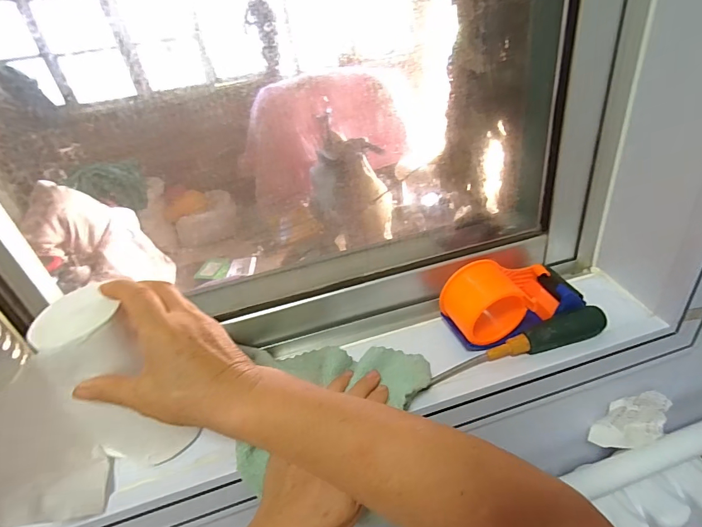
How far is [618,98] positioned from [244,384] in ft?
1.431

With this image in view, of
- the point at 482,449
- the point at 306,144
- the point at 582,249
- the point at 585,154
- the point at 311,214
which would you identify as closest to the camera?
the point at 482,449

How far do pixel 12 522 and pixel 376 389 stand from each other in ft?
0.913

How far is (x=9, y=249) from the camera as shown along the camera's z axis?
37.8 centimetres

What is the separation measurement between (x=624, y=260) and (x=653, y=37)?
0.230 meters

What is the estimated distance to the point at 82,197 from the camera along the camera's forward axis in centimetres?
155.5

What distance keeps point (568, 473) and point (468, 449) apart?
400 mm

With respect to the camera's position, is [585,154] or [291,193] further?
[291,193]

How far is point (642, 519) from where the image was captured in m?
0.460

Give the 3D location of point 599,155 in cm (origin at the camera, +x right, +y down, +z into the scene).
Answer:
(27.0, -11.7, 41.9)

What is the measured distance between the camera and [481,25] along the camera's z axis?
565 mm

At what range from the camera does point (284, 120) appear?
264.8cm

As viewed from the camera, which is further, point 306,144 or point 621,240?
point 306,144

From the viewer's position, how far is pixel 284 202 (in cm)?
272.2

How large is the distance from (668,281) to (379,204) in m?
1.724

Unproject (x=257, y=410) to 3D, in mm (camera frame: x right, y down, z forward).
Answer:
(-62, 99, 277)

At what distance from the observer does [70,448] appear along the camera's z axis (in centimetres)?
35.7

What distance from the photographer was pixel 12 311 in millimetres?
383

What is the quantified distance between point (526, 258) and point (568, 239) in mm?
54

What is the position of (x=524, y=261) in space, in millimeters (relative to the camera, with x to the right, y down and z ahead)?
(221, -3, 499)

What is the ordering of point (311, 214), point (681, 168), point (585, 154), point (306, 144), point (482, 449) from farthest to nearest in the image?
point (306, 144) > point (311, 214) > point (585, 154) > point (681, 168) > point (482, 449)

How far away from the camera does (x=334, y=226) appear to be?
2445mm
